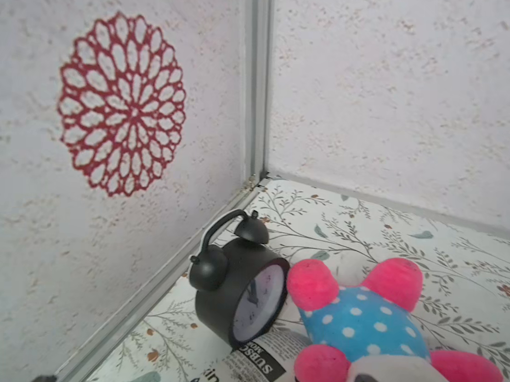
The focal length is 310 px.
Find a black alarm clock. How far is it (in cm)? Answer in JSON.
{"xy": [236, 273], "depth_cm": 25.0}
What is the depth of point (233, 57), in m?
0.413
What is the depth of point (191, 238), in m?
0.461
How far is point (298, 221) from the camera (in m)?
0.415
